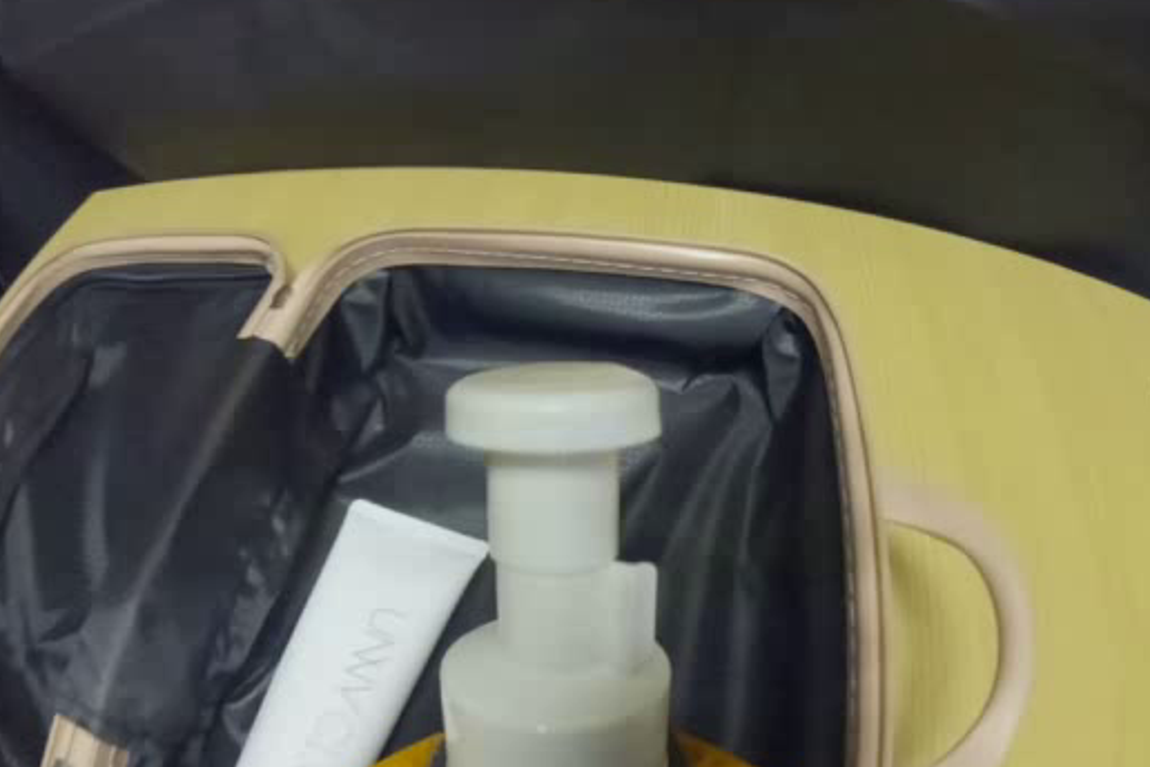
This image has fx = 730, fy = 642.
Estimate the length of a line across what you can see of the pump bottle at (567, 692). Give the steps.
Actual span: about 3.4 cm
Edge pixels: (442, 692), (669, 692)
Apparent span = 669 - 442 = 227 px
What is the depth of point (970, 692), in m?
0.270
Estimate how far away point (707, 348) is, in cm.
35.5
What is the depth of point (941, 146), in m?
0.468
